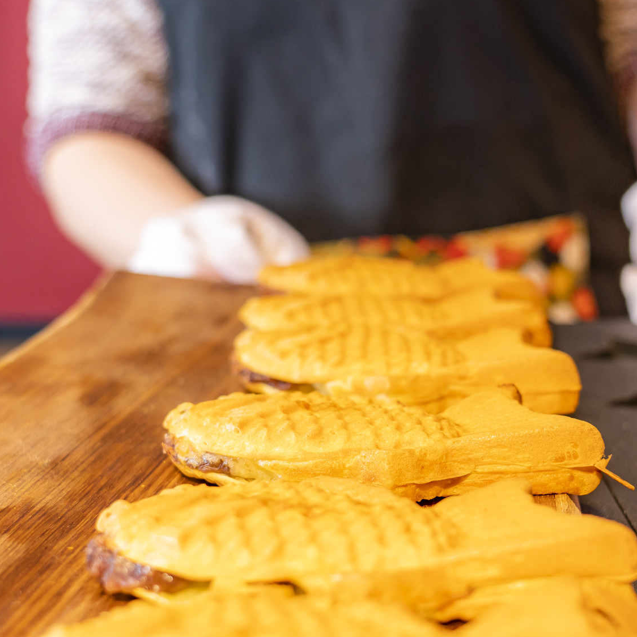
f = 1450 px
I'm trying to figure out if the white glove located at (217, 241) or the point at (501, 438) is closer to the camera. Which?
the point at (501, 438)
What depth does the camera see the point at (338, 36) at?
107.7 cm
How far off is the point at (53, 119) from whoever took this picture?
106.1 cm
